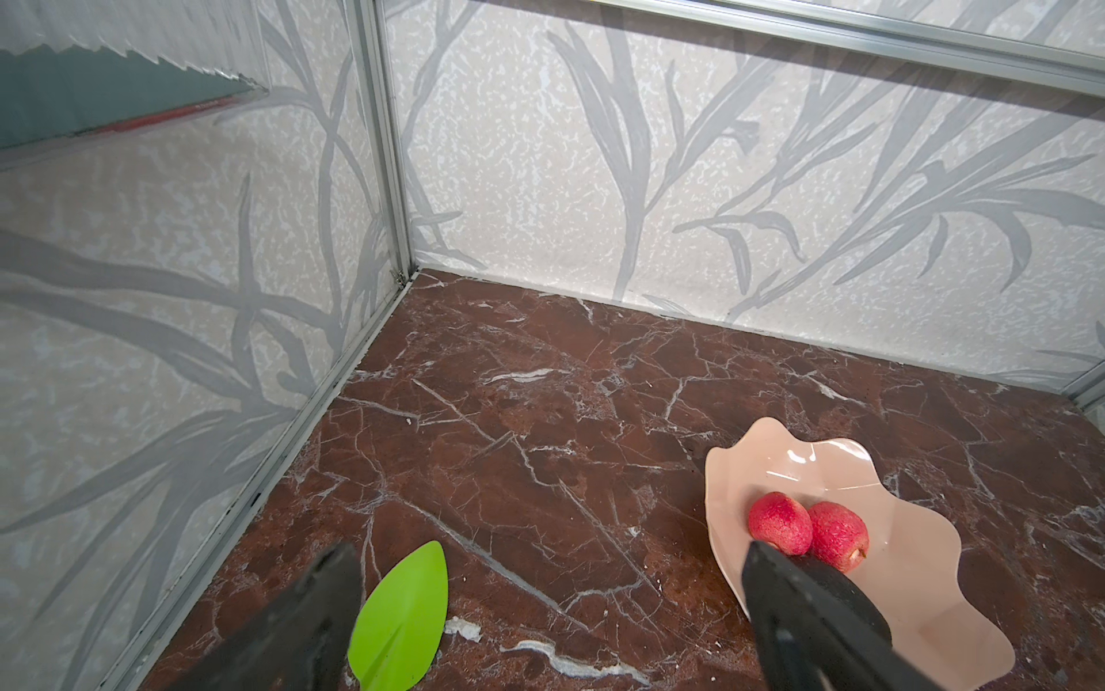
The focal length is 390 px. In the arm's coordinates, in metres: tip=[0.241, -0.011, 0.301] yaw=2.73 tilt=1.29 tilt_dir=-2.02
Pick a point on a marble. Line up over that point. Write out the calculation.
Marble: at (524, 423)
Spot straight below the gripper: below the picture
Gap right in the picture ≈ 0.010 m
Gap up in the picture ≈ 0.257 m
Picture right, in the arm's axes = (cos(yaw), sin(yaw)) = (cos(2.73), sin(2.73)) = (-0.916, 0.400)
Picture up, in the arm's axes = (-sin(yaw), cos(yaw)) = (-0.400, -0.916)
Move = gap right × picture right + gap up × picture up = 0.010 × (-0.916, 0.400) + 0.257 × (-0.400, -0.916) = (-0.112, -0.231) m
New position = tip + move = (0.241, -0.011) + (-0.112, -0.231) = (0.129, -0.242) m
Distance to move = √((-0.112)² + (-0.231)²) = 0.257 m
Already lined up (within 0.02 m)? 0.257 ≥ 0.02, so no
